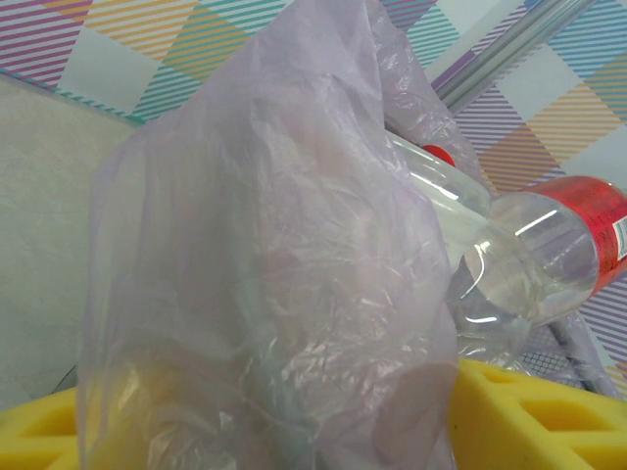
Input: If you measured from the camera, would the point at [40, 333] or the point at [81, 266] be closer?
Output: point at [40, 333]
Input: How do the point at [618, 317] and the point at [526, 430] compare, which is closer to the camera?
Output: point at [526, 430]
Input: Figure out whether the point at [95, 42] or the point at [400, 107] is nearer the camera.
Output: point at [400, 107]
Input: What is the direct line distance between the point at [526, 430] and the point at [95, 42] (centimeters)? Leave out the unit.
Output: 51.4
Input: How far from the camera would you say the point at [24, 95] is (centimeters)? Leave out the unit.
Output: 40.1
